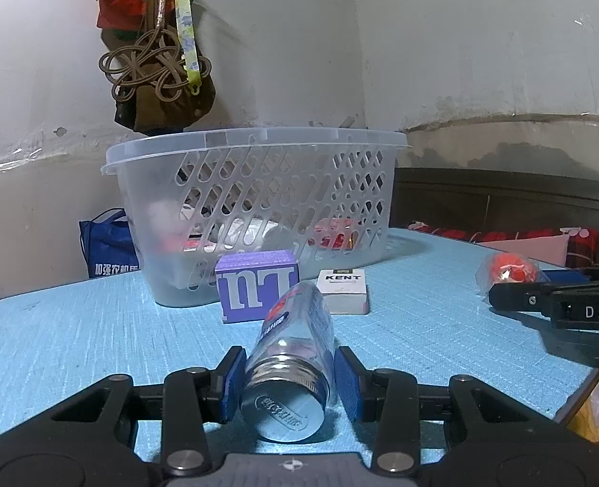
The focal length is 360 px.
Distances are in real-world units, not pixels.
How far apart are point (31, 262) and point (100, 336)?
0.91 metres

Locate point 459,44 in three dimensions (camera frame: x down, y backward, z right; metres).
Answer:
(-0.733, -1.057, 0.579)

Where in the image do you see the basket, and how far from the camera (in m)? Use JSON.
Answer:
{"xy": [251, 183], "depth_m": 0.264}

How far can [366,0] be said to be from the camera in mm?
1343

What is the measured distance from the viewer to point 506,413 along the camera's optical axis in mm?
74

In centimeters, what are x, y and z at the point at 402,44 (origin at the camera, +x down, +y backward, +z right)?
(-82.5, -126.0, 42.0)

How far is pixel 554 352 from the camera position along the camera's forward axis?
16.0 cm

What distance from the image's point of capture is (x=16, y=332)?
0.22 metres

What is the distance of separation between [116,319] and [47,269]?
34.54 inches

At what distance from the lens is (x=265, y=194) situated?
0.896 feet

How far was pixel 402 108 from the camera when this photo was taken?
4.393 ft

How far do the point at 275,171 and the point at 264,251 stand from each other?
0.07m

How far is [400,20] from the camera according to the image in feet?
4.06

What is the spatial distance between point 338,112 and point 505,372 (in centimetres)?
141.8

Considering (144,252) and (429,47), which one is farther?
(429,47)

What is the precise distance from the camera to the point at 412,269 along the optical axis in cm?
33.2

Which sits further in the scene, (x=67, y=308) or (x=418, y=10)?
(x=418, y=10)

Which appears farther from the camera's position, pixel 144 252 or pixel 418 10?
pixel 418 10
